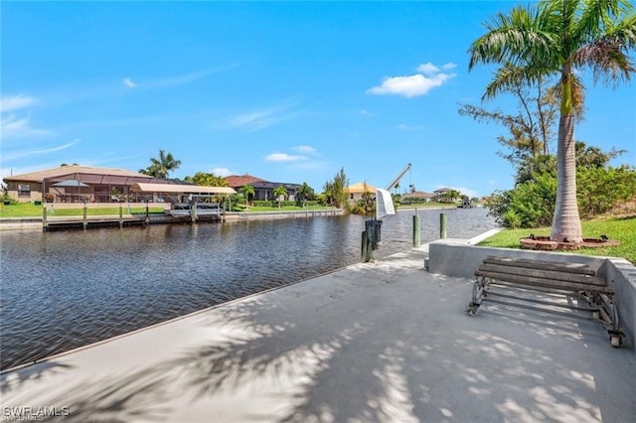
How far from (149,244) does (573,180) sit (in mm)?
18425

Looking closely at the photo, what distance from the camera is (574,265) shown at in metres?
4.96

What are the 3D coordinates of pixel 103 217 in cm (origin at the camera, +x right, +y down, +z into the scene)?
(-1799, 54, 2723)

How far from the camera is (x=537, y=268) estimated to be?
191 inches

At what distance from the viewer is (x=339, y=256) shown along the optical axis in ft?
47.3

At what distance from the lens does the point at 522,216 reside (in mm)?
12422

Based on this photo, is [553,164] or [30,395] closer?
[30,395]

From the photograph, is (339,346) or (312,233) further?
(312,233)

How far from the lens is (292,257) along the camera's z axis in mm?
14266

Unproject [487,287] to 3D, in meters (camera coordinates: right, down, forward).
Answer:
(3.01, 1.35, 5.76)

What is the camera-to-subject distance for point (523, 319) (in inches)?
175

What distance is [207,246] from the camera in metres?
17.4

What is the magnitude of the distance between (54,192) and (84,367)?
44168 mm

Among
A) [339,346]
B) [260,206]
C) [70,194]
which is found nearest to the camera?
[339,346]

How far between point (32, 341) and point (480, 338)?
7.48 metres

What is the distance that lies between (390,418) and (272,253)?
13.0 metres

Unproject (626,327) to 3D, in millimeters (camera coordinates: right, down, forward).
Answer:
(3568, 1339, 3750)

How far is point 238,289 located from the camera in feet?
30.4

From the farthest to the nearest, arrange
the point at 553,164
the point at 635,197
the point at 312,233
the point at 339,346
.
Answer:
the point at 312,233 → the point at 553,164 → the point at 635,197 → the point at 339,346

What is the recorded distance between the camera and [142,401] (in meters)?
2.75

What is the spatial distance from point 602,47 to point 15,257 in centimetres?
2040

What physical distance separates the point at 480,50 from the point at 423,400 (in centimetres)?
738

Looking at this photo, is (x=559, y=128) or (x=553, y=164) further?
(x=553, y=164)
